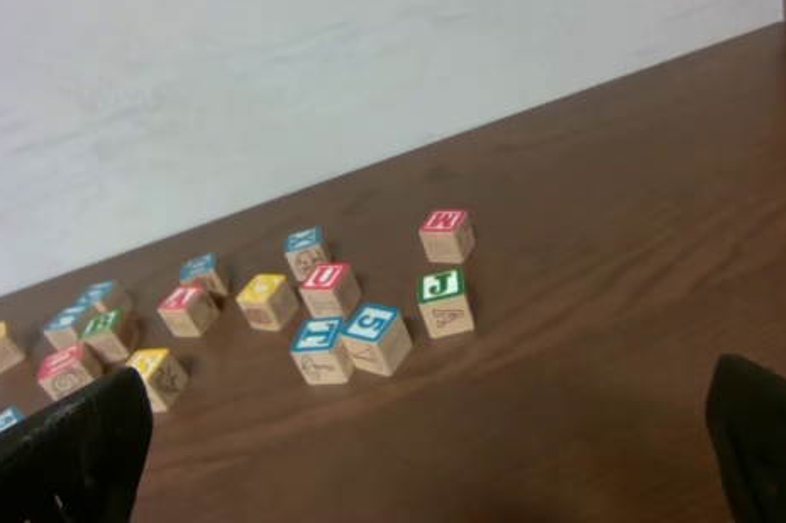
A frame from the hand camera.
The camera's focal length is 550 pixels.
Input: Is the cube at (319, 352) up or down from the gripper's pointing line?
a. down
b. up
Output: a
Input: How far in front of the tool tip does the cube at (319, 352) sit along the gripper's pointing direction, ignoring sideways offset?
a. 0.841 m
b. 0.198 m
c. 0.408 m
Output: b
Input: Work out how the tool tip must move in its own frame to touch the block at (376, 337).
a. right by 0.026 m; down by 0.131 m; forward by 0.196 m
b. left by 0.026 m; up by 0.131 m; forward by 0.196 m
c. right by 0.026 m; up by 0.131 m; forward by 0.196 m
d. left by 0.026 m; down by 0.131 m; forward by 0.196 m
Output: d
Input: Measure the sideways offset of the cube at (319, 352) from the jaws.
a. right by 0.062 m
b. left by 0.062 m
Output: b
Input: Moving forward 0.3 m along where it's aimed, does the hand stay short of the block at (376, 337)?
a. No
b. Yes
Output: a
